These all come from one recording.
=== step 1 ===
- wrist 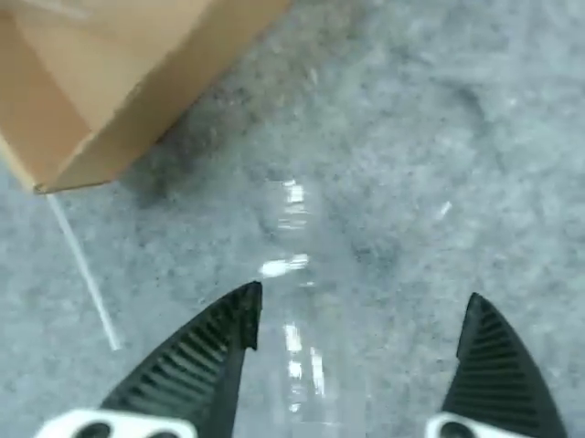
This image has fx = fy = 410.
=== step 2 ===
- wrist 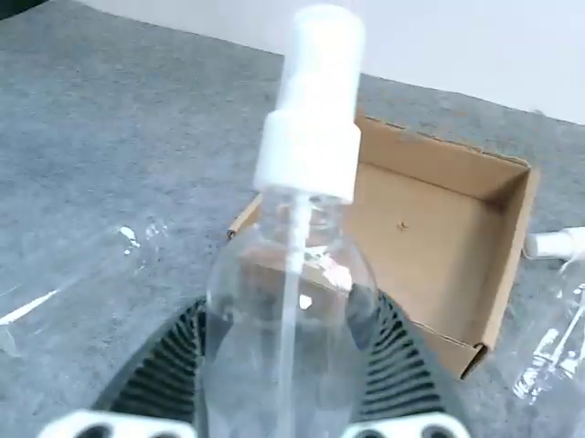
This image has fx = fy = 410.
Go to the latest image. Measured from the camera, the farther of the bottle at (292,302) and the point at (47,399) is the point at (47,399).
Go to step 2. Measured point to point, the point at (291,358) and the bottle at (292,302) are 0.013 meters apart.
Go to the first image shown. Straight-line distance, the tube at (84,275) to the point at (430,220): 0.168 meters.
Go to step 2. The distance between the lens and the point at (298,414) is 0.099 meters.
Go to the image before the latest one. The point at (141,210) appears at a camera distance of 0.185 meters.
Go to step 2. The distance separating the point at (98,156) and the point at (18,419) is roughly 0.216 meters.
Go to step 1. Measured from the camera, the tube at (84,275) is 0.206 meters away.
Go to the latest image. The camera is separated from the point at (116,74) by 0.451 meters.
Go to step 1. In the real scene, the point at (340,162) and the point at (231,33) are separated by 0.056 meters, point to point.
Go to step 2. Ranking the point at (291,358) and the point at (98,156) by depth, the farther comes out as the point at (98,156).
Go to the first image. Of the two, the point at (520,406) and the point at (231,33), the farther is the point at (231,33).
